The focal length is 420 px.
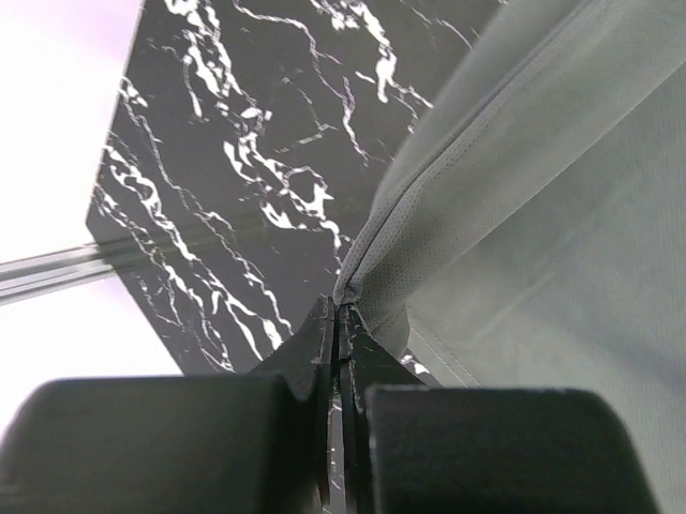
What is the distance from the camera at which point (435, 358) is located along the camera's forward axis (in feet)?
0.775

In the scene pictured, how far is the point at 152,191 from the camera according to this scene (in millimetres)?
360

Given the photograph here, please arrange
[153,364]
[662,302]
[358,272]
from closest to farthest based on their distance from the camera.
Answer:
[358,272] < [662,302] < [153,364]

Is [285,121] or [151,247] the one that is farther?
[151,247]

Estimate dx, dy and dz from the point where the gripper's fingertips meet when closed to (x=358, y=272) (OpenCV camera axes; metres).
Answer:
(0.007, -0.015, -0.005)

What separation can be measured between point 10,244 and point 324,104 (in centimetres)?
36.1

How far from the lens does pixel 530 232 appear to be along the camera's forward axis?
192 millimetres

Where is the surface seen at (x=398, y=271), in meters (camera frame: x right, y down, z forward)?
(0.020, 0.004, 0.153)

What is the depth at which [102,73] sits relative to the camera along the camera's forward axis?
0.334 m

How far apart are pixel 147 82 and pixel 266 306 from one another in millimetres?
202

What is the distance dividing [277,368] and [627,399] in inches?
6.92

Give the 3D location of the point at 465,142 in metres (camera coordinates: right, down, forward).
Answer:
(0.052, -0.051, 0.179)

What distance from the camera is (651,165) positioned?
0.523ft

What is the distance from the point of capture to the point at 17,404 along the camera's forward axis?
0.362 m

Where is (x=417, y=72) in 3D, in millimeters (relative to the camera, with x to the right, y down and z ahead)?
(36, -93, 204)

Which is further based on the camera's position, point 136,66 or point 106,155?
point 106,155

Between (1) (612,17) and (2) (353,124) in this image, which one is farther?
(2) (353,124)

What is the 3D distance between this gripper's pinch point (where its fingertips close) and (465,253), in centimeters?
9.1

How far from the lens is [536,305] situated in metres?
0.198

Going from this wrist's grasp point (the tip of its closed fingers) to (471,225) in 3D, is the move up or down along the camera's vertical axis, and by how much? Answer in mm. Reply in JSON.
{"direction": "up", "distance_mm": 36}

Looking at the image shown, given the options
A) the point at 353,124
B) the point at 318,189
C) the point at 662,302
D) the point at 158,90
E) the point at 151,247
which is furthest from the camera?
the point at 151,247

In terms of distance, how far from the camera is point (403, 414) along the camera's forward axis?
0.033m

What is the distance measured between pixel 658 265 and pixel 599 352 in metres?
0.046

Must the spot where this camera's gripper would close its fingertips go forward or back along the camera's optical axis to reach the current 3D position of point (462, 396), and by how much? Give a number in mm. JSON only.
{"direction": "back", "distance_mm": 116}

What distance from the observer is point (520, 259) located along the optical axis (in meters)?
0.197

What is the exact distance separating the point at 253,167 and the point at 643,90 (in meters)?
0.216

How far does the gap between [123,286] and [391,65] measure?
0.359 m
